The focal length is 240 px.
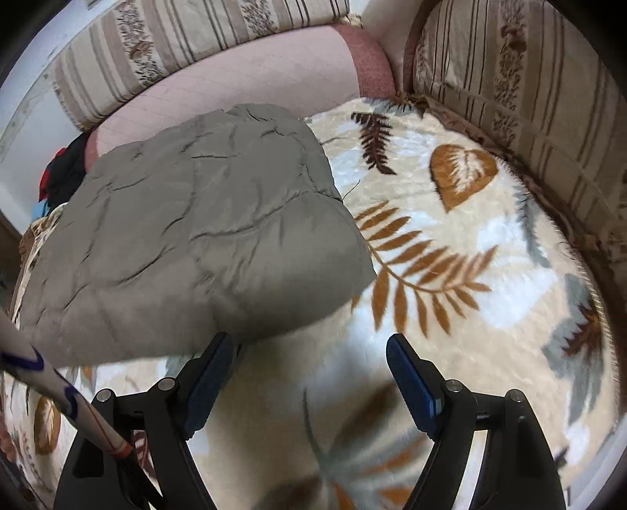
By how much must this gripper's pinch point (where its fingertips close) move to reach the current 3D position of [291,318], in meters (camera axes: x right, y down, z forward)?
(-0.013, -0.004, 0.032)

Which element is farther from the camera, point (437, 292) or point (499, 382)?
point (437, 292)

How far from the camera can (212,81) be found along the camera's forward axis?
0.345 metres

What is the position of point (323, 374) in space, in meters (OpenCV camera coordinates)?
(0.010, 0.077, 0.165)

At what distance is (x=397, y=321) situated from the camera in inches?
6.84

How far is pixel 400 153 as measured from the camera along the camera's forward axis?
284 mm

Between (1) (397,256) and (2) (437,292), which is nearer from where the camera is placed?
(2) (437,292)

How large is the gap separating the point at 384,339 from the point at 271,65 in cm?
50.9

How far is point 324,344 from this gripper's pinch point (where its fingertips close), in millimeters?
53

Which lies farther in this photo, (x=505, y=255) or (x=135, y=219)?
(x=505, y=255)

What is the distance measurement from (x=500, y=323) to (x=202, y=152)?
30.1cm

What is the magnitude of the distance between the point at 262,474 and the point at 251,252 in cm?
16.1

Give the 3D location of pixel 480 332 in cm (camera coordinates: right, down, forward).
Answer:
(13.3, 4.8, 14.8)

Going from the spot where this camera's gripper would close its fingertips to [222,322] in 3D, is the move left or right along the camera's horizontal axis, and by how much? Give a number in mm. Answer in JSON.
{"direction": "left", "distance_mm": 57}

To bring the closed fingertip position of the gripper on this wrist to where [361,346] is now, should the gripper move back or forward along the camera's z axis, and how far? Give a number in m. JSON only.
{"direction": "forward", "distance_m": 0.041}

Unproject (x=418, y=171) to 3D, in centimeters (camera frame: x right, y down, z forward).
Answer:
(13.6, -12.4, 26.1)

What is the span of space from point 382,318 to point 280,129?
0.689 ft

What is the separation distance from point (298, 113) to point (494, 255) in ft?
1.451

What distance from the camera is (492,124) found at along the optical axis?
0.253 m

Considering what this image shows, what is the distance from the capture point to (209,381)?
76 mm

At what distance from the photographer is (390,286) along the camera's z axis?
0.192 m

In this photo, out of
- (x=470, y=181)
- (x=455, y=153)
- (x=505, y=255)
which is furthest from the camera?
(x=455, y=153)

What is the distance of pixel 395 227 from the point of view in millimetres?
224

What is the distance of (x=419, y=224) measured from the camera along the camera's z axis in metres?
0.221

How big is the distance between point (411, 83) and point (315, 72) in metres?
0.226

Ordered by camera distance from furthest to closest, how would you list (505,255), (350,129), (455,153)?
(350,129) > (455,153) > (505,255)

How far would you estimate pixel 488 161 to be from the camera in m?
0.255
